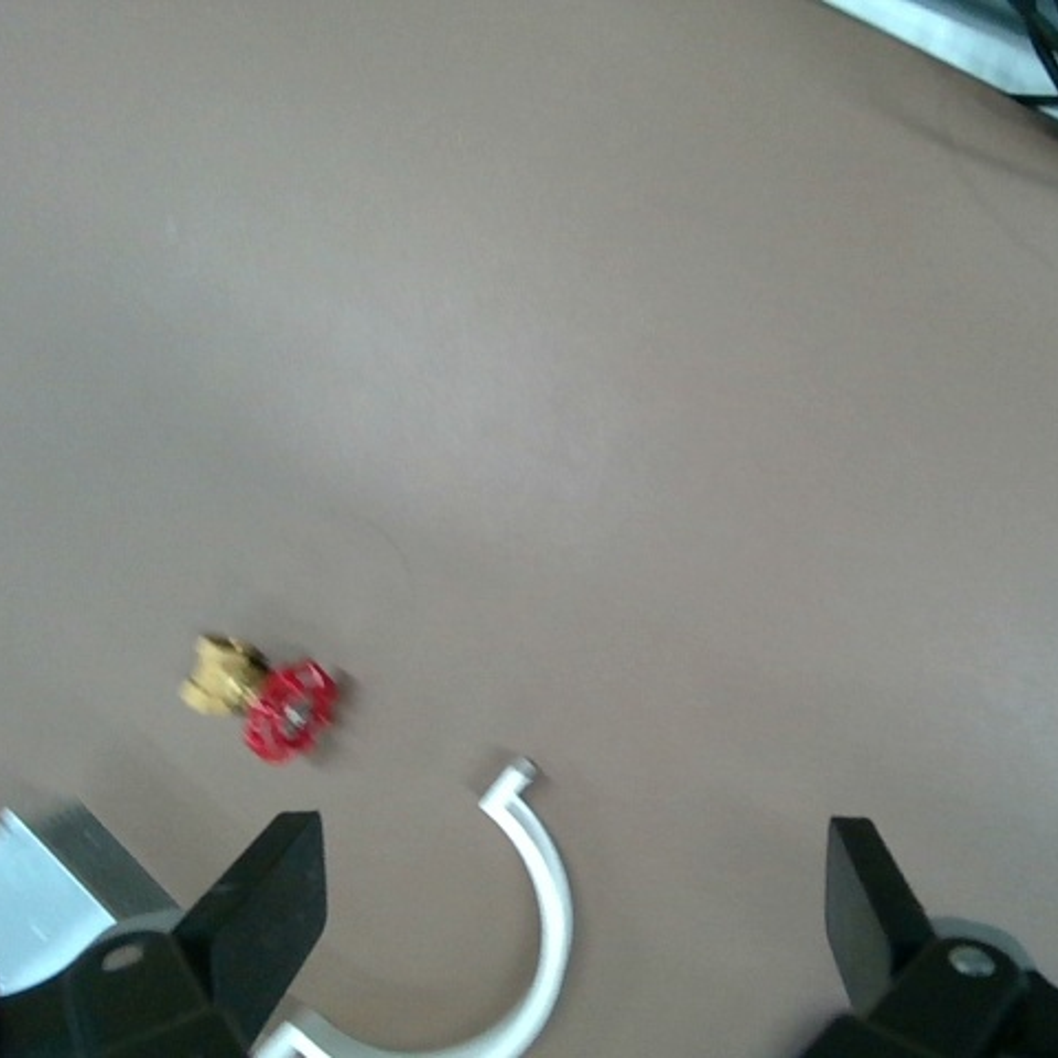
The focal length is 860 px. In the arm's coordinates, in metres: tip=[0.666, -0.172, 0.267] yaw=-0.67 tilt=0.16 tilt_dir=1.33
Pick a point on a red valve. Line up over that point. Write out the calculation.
Red valve: at (292, 710)
Spot straight below the gripper: (646, 690)
Gap right in the image: about -0.170 m
Gap up in the image: about -0.005 m
Image right, in the arm's axes = (cos(yaw), sin(yaw)) = (cos(-0.67), sin(-0.67)) = (0.784, -0.621)
Image up, in the arm's axes = (-sin(yaw), cos(yaw)) = (0.621, 0.784)
Move = gap right * image right + gap up * image up = -0.170 * (0.784, -0.621) + (-0.005) * (0.621, 0.784) = (-0.136, 0.102) m
New position = tip + move = (0.666, -0.172) + (-0.136, 0.102) = (0.530, -0.070) m
Length of the move = sqrt((-0.136)^2 + 0.102^2) = 0.170 m
Already lined up (within 0.02 m)? 0.170 >= 0.02, so no
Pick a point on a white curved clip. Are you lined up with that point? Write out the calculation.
White curved clip: at (541, 849)
Spot straight below the gripper: (646, 690)
Gap right in the image: about -0.053 m
Gap up in the image: about -0.075 m
Image right, in the arm's axes = (cos(yaw), sin(yaw)) = (cos(-0.67), sin(-0.67)) = (0.784, -0.621)
Image up, in the arm's axes = (-sin(yaw), cos(yaw)) = (0.621, 0.784)
Move = gap right * image right + gap up * image up = -0.053 * (0.784, -0.621) + (-0.075) * (0.621, 0.784) = (-0.088, -0.026) m
New position = tip + move = (0.666, -0.172) + (-0.088, -0.026) = (0.578, -0.198) m
Length of the move = sqrt((-0.088)^2 + (-0.026)^2) = 0.092 m
Lined up (within 0.02 m)? 0.092 >= 0.02, so no
